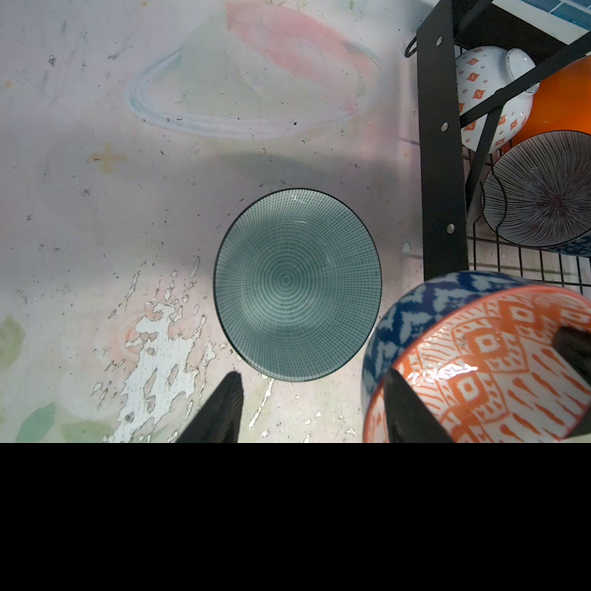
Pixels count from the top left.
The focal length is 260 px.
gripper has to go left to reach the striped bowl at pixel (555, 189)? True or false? False
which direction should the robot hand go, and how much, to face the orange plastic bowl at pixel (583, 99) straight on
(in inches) The planar move that aligns the end effector with the orange plastic bowl at pixel (583, 99) is 11.6 inches to the right and 3.1 inches up.
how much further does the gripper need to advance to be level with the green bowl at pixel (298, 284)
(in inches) In the gripper's forward direction, the gap from the tips to the green bowl at pixel (298, 284) measures 4.4 inches.
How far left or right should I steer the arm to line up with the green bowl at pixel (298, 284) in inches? The TCP must translate sideways to align with the green bowl at pixel (298, 284), by 0.3 inches to the left.
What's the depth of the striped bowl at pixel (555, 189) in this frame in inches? The striped bowl at pixel (555, 189) lies at roughly 11.8 inches from the camera.
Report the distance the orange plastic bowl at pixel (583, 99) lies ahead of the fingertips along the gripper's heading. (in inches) Along the tool axis, the orange plastic bowl at pixel (583, 99) sits beyond the tool tip by 9.7 inches.
